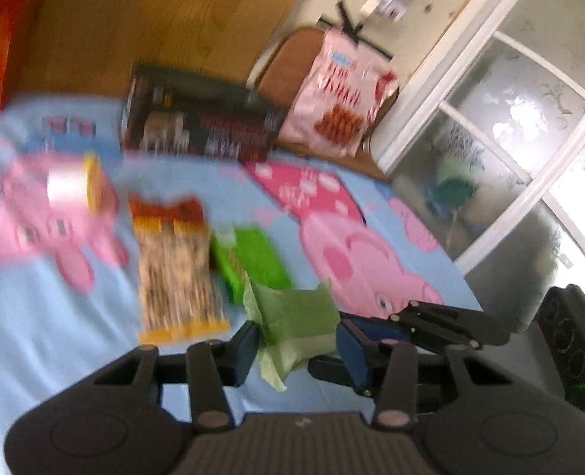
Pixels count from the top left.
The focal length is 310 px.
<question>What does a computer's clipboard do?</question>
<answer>It temporarily holds what you copy or cut so you can paste it elsewhere.</answer>
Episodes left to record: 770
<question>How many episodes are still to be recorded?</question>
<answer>There are 770 episodes left to record.</answer>
<question>the black box at pixel (x=201, y=123) further from lens than the pink snack bag at pixel (x=336, y=107)
Reply YES or NO.</question>
<answer>NO</answer>
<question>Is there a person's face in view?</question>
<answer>No, there isn't.</answer>
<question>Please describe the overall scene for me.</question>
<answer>Several small items are spread over a patterned cloth in blue and pink, with a dark box and a pink bag towards the back. Mechanical jaws reach in from the bottom of the view and are closed around a pale green item. A shiny, silvery surface stands on the right.</answer>
<question>Now determine: the small yellow-lidded cup at pixel (x=75, y=184) or the blue cartoon-pig cloth at pixel (x=50, y=323), which is farther from the camera?</question>
<answer>the small yellow-lidded cup</answer>
<question>Judging from the image, how far is the bright green packet at pixel (x=259, y=258) from the surface at (x=495, y=38)?</question>
<answer>809 mm</answer>
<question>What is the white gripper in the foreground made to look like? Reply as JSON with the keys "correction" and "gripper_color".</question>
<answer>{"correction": "The gripper in the foreground is not white.", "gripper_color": "black"}</answer>
